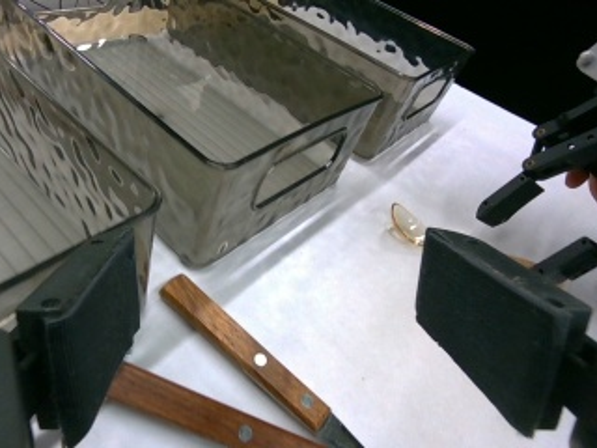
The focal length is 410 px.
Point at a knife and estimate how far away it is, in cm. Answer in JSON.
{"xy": [183, 295], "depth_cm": 20.2}
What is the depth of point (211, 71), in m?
0.362
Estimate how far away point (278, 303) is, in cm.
22.4
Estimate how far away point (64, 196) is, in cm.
21.6
